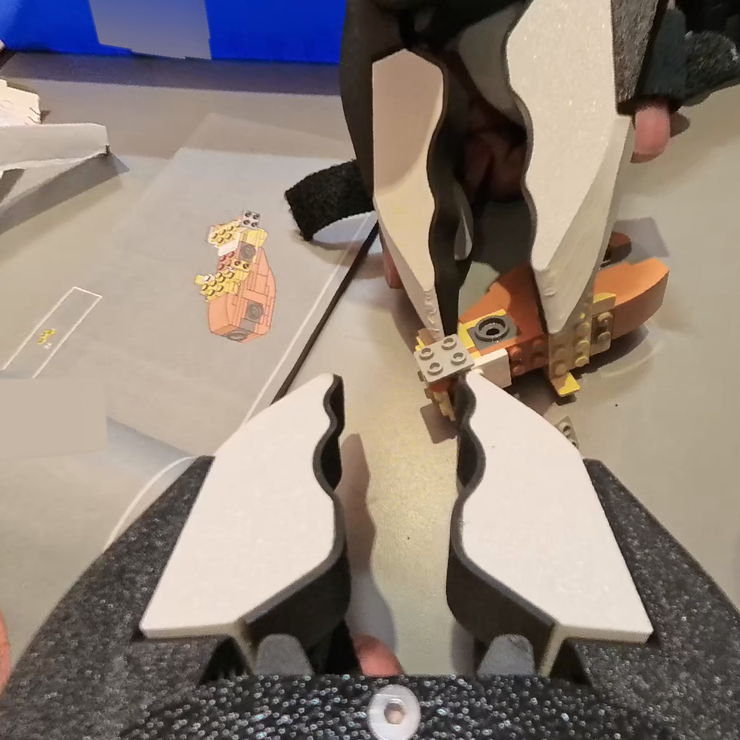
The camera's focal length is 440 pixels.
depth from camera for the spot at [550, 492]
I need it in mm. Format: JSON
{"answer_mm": 80}
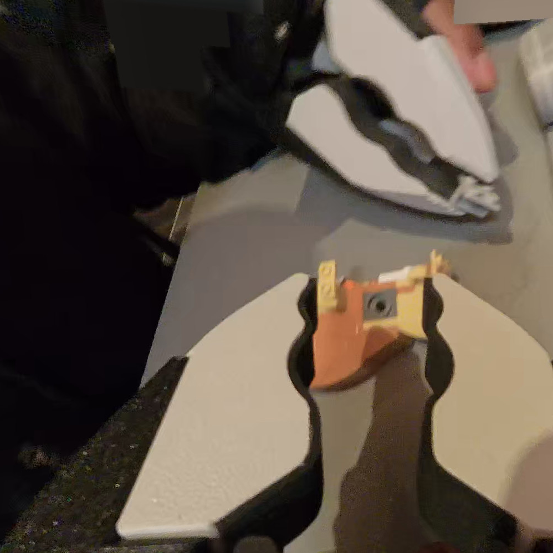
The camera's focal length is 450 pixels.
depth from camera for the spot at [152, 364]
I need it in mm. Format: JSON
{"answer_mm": 329}
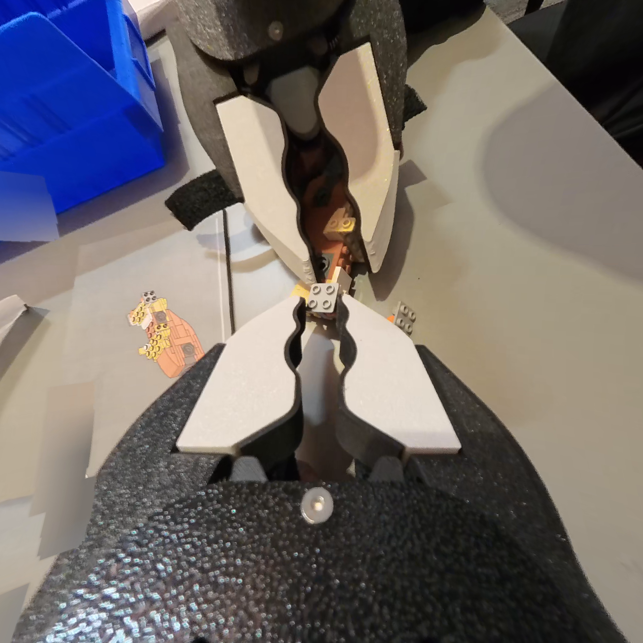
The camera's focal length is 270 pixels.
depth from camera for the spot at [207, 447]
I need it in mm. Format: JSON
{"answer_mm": 62}
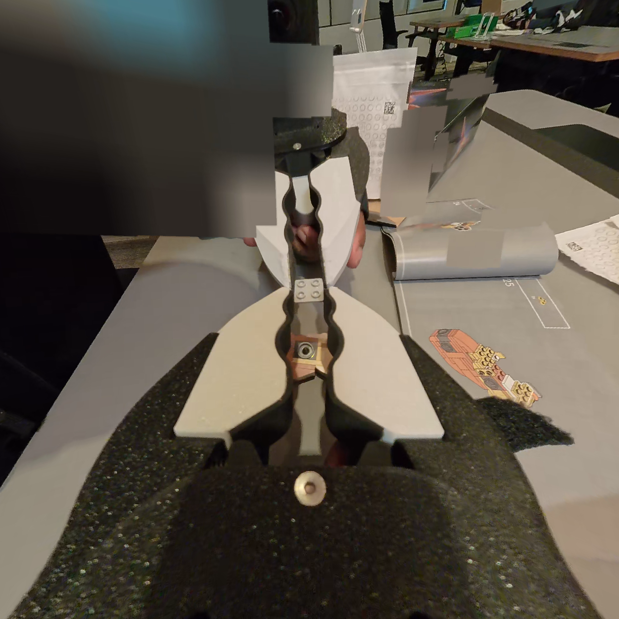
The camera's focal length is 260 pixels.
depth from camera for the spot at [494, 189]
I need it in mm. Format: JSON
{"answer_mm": 344}
